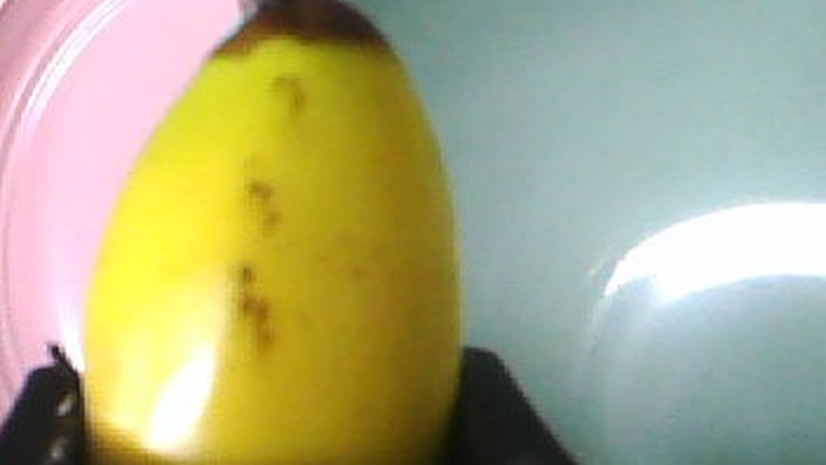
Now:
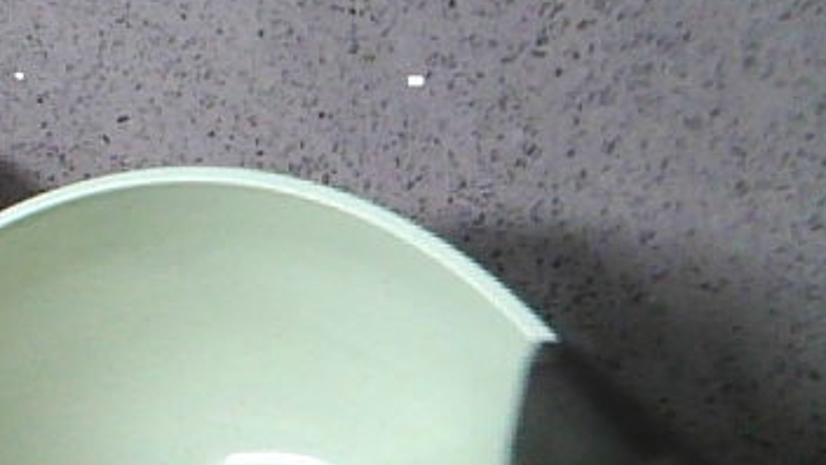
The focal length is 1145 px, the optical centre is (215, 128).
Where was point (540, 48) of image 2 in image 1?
out of view
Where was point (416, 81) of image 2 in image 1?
out of view
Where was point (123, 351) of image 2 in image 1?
[510, 36]
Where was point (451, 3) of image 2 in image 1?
out of view
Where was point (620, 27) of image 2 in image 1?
out of view
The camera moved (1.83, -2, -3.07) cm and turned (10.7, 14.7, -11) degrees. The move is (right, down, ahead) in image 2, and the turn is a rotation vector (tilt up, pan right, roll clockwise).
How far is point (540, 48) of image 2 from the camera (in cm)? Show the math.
Match in image 1: out of view, so can't triangulate
Depth ≈ 31.0 cm
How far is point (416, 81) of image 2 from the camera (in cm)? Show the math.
Match in image 1: out of view, so can't triangulate
Depth ≈ 32.3 cm
